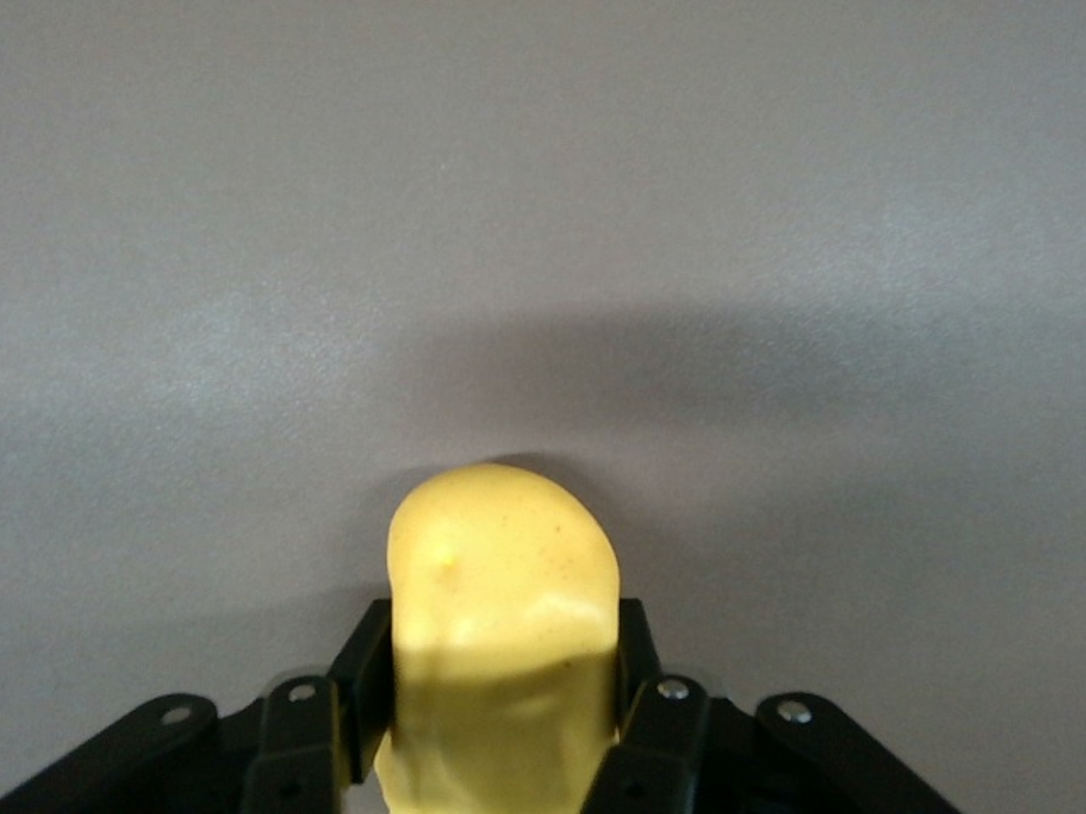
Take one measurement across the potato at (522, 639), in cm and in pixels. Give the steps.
True size ~ 4.6 cm
Edge pixels: (392, 637), (618, 642)
Size in the image = sqrt((618 - 392)**2 + (642 - 637)**2) = 226 px
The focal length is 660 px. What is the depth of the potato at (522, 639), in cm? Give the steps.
Depth = focal length * true size / size in the image = 660 * 4.6 / 226 = 13.4 cm
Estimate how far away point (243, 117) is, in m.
0.155
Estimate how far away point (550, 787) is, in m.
0.129
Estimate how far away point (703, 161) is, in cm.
16.1
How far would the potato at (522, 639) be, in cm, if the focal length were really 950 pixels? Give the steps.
Depth = focal length * true size / size in the image = 950 * 4.6 / 226 = 19.3 cm
